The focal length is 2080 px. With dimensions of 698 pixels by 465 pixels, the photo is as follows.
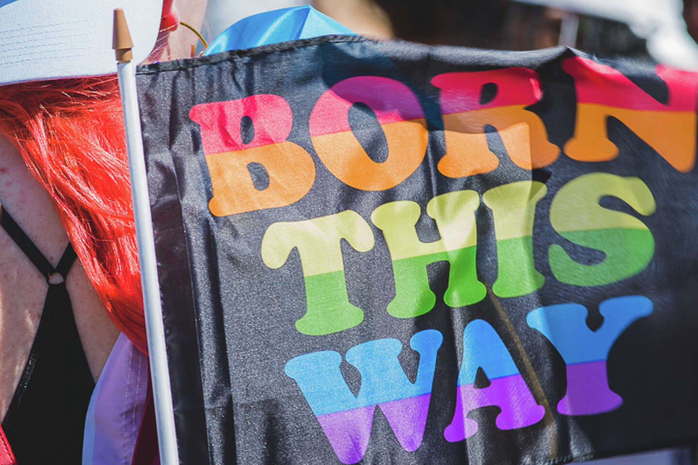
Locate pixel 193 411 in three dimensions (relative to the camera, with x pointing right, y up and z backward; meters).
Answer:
(-0.18, -0.21, -2.44)

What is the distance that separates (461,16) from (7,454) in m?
2.92

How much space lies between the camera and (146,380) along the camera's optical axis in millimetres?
2623

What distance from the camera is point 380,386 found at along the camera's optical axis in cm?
256

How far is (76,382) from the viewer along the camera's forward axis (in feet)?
8.62

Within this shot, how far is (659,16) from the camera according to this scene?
5.05m

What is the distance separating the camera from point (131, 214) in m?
2.63

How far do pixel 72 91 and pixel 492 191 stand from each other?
0.56 meters

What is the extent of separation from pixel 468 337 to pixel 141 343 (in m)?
0.42

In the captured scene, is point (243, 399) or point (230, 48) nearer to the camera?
point (243, 399)

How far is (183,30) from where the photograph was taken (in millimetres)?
3038

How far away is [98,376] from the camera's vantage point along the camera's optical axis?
2.64m

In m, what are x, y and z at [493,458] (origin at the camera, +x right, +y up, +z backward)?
(0.18, -0.29, -2.66)

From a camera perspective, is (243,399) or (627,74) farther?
(627,74)

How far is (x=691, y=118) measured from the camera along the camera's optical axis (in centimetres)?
292

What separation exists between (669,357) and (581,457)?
0.69ft

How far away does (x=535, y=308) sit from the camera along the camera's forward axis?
107 inches

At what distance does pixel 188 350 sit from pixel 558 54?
0.76 metres

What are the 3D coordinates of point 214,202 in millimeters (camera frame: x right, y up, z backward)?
(-163, 36, -2527)

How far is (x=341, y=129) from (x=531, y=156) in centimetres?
29
